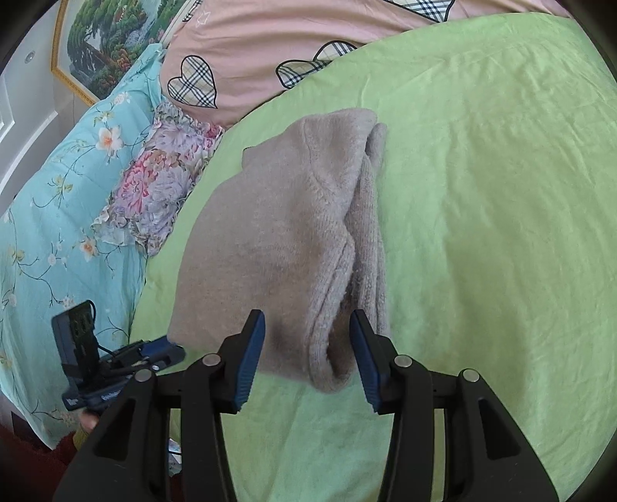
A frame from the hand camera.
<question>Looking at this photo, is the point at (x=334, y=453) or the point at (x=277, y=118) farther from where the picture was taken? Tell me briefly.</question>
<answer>The more distant is the point at (x=277, y=118).</answer>
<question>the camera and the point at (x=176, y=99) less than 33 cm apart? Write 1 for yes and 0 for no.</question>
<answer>0</answer>
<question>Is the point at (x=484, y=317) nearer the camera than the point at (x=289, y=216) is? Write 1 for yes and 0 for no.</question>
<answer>1</answer>
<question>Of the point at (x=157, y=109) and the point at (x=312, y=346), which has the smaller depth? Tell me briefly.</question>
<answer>The point at (x=312, y=346), it seems.</answer>
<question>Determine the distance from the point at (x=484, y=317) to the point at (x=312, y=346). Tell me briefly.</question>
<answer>9.7 cm</answer>
